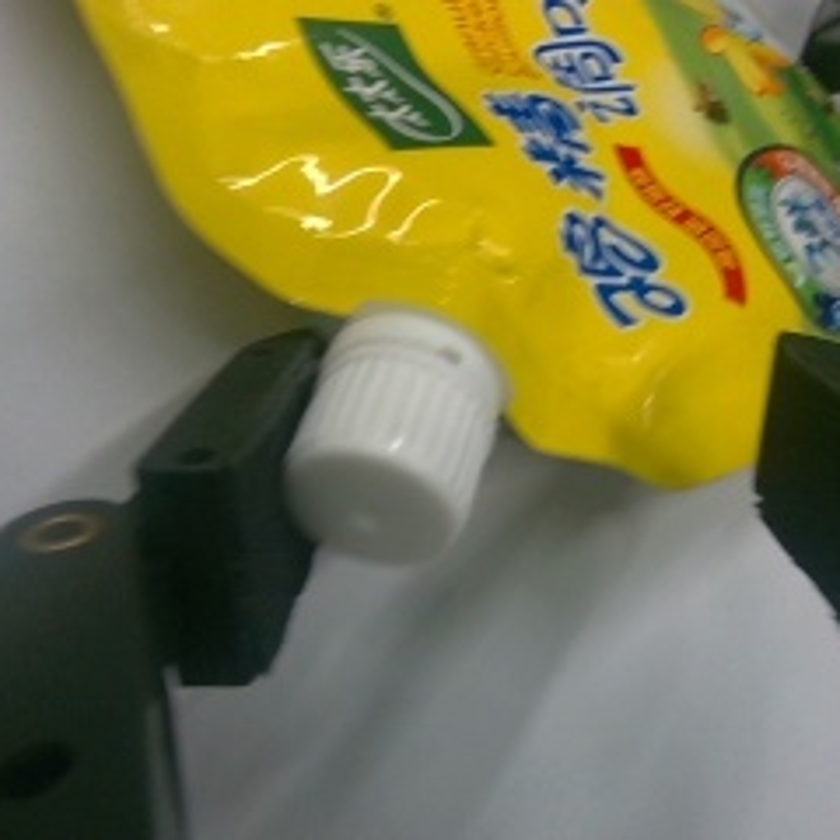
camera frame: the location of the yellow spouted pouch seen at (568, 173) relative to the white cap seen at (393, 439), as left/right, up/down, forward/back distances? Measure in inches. Right: 0.9 inches, up: 1.7 inches, forward: 2.1 inches
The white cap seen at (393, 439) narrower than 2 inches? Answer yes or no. Yes
